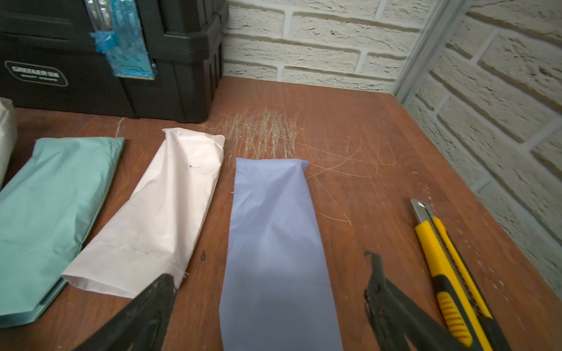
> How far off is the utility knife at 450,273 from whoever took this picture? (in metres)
0.176
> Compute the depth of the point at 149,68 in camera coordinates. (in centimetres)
22.8
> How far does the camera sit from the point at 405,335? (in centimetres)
6.8
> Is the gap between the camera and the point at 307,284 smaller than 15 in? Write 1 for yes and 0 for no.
1
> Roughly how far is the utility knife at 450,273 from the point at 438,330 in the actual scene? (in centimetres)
16.2
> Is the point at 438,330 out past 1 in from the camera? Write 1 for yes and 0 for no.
1
